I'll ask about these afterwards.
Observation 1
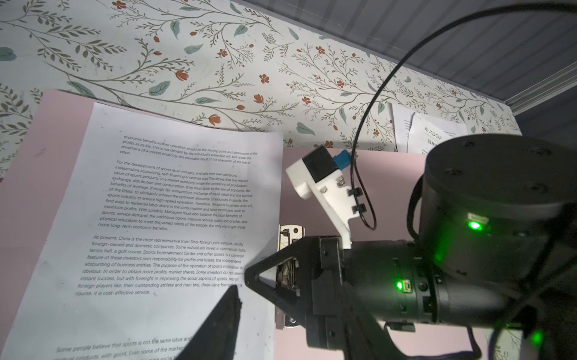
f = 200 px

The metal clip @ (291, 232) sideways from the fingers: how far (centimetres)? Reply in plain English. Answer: Seen from the wrist camera, the metal clip @ (291, 232) is offset from the fingertips by 0.6cm to the right.
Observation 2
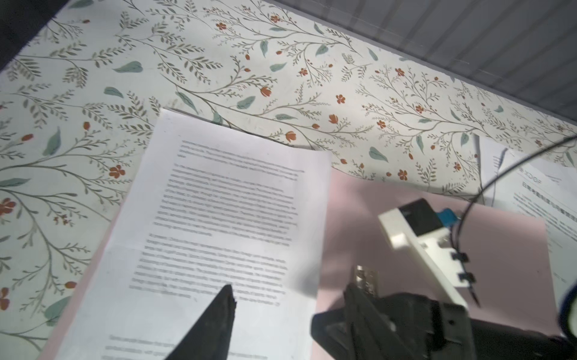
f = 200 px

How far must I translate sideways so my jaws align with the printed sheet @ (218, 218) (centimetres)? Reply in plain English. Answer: The arm's lateral step to align the jaws with the printed sheet @ (218, 218) is 7.5cm to the left.
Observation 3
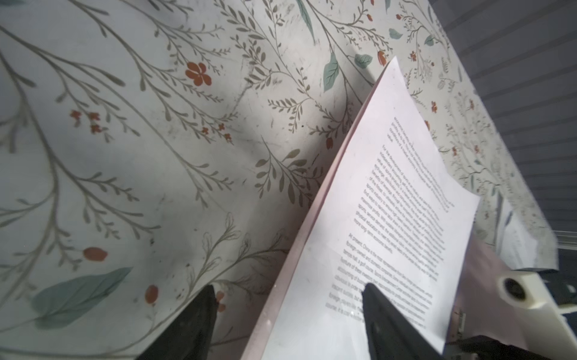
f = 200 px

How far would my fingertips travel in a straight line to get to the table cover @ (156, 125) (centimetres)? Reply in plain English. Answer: The gap from the gripper tips to the table cover @ (156, 125) is around 10.7cm.
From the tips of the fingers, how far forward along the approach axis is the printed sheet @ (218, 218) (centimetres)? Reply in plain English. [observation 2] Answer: Along the tool axis, the printed sheet @ (218, 218) sits beyond the tool tip by 12.2cm.
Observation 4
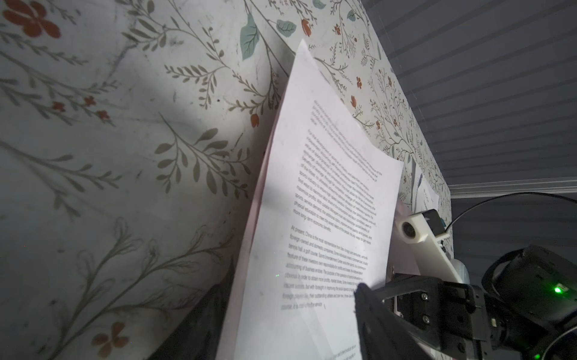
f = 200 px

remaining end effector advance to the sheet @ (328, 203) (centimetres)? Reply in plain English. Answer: The axial distance from the jaws to the sheet @ (328, 203) is 9.8cm.
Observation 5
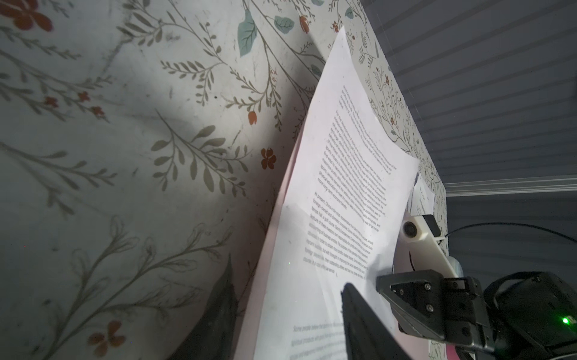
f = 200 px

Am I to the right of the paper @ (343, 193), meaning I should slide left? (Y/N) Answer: N
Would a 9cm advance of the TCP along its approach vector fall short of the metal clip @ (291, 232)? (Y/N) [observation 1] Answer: Y
